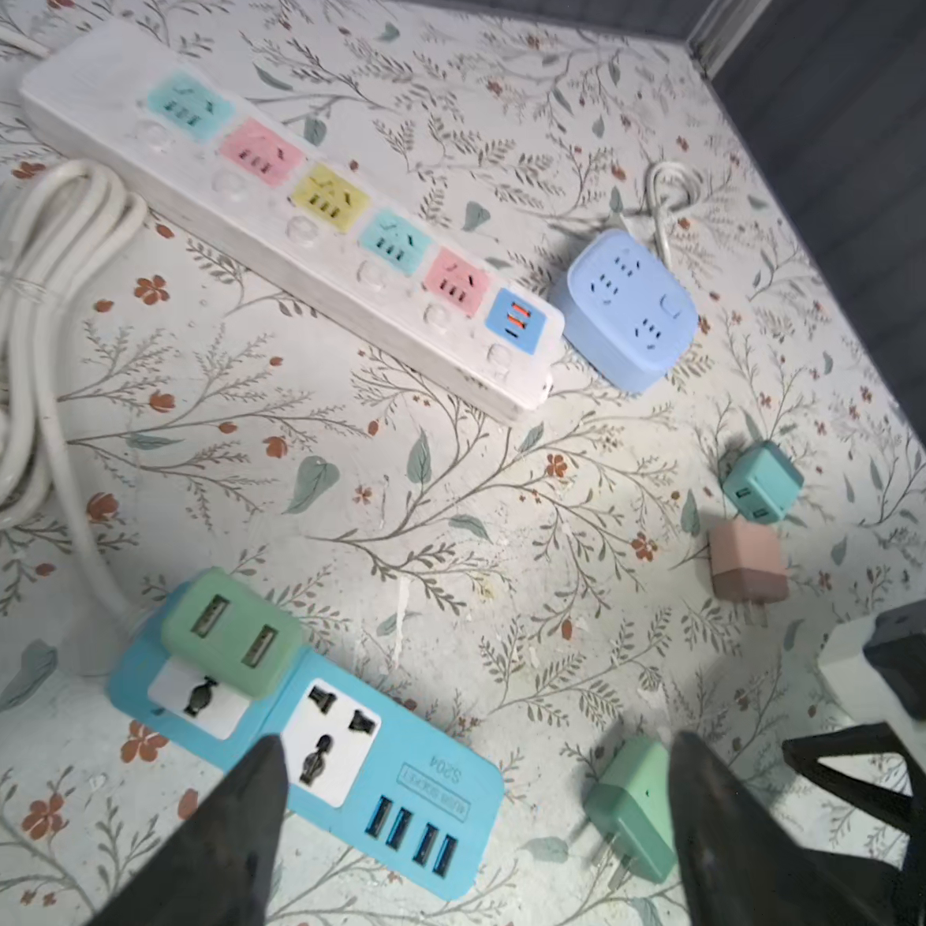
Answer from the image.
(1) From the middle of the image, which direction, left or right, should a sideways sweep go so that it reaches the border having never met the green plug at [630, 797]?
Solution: Left
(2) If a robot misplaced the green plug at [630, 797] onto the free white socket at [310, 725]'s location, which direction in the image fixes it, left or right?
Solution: Right
